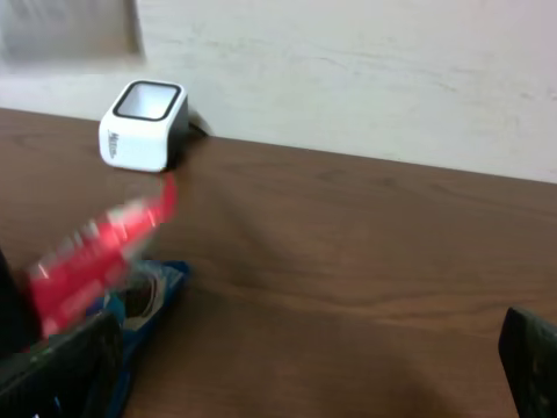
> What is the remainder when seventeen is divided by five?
The remainder is two.
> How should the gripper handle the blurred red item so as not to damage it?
It should be held gently, with only light pressure, because it appears to be a soft wrapper that could be crushed.
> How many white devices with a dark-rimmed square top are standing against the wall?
There is one such device.
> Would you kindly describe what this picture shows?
The picture shows a brown wood-grain surface beside a pale wall, with a small white device at the back, a blurred red item and a blue packet at the left, and dark gripper parts at the lower edges.
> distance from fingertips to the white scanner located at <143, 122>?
43.3 centimetres
